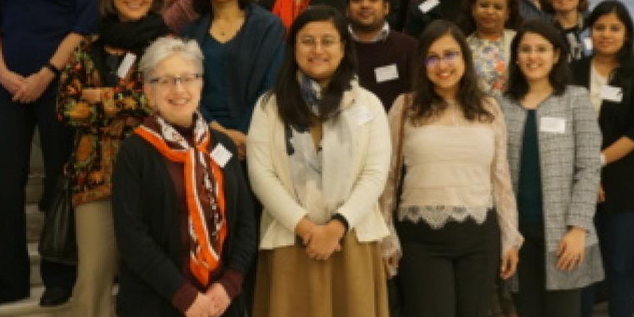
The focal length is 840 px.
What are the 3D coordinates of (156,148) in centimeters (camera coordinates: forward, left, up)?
(245, 46, 3)

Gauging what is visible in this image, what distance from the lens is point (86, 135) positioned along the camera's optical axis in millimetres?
2900

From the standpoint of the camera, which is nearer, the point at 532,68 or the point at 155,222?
the point at 155,222

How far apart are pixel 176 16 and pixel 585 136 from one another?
5.71 feet

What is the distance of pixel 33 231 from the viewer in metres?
3.99

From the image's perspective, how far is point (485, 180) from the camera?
288 cm

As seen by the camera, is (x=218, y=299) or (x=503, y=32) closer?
(x=218, y=299)

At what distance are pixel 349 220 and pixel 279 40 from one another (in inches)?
31.8

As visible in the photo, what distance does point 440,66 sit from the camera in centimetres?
284

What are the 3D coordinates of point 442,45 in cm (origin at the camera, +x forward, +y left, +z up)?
(286, -43, 39)

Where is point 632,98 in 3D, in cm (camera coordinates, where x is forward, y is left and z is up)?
(347, -133, 25)

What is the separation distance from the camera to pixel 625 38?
11.4 ft

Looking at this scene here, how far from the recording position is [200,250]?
97.7 inches

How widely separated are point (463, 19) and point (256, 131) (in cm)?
134

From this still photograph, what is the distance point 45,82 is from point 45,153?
0.28m

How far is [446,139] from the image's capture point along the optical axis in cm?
284

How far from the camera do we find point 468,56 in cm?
288

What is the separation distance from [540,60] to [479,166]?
524 millimetres

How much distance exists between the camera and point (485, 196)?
2871 mm

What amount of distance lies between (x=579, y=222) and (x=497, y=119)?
0.50 meters
